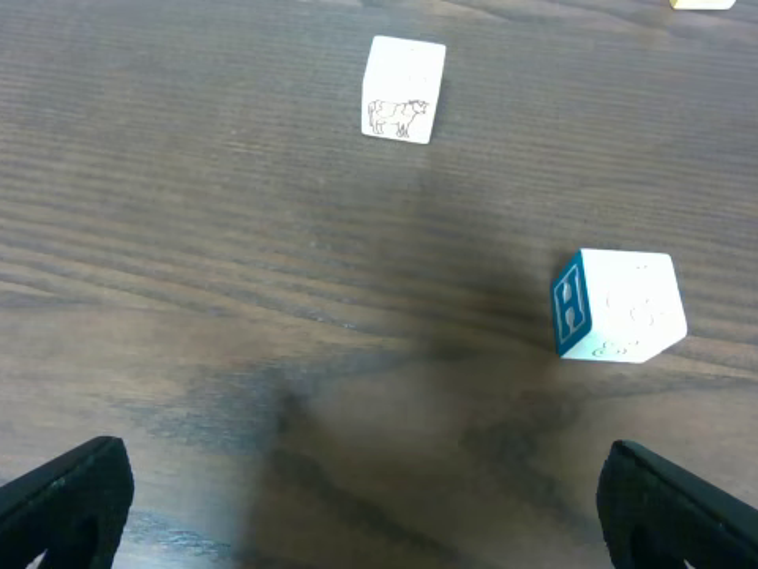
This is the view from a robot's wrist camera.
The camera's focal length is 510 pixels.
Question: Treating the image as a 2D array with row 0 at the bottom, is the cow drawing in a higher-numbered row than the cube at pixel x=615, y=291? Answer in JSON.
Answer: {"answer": "yes"}

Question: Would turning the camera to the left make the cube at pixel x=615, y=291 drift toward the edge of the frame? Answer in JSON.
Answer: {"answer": "yes"}

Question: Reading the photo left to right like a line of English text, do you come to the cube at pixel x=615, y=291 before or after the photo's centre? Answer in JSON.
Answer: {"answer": "after"}

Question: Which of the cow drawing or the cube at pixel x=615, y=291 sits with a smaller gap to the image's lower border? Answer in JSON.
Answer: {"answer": "the cube"}

